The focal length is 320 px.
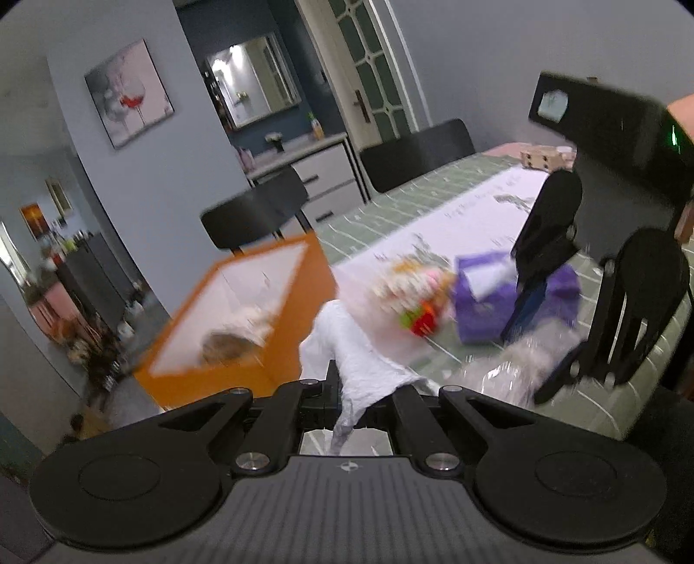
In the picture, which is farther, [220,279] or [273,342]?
[220,279]

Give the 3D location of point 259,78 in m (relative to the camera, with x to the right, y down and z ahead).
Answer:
(-0.705, -1.660, 2.100)

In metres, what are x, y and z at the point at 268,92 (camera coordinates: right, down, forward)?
(-0.636, -1.556, 2.175)

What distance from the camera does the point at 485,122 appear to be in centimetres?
108.2

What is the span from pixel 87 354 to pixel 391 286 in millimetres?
2701

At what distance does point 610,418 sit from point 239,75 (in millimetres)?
2759

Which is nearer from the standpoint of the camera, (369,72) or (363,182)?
(369,72)

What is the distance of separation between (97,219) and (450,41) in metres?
4.12

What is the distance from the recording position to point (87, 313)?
2.20 m

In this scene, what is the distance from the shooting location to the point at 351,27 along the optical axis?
1492 mm

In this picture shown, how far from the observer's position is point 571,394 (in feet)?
0.83

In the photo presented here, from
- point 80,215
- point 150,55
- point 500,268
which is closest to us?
point 500,268

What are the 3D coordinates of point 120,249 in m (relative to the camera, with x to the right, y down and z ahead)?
(-2.802, -0.486, 3.250)

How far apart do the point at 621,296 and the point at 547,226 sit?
0.245 ft

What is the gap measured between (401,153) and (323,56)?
138.1cm

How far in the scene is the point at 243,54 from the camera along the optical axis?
1.96m

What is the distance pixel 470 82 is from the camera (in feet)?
3.33

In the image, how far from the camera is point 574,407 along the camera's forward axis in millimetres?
242

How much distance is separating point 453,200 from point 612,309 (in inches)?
25.06

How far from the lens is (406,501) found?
0.05 metres

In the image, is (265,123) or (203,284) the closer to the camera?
(203,284)

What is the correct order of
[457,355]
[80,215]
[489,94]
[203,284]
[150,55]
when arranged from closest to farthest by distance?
[457,355], [203,284], [489,94], [150,55], [80,215]

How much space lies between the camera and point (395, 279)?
399 mm
